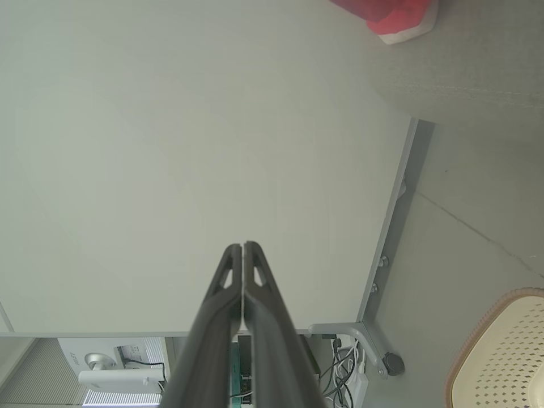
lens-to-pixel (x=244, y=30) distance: 0.606 m
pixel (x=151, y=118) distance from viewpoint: 0.634 m
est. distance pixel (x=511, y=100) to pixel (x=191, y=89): 0.580 m
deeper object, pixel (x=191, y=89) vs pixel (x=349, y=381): pixel (x=349, y=381)
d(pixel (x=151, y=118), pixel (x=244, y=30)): 0.275 m
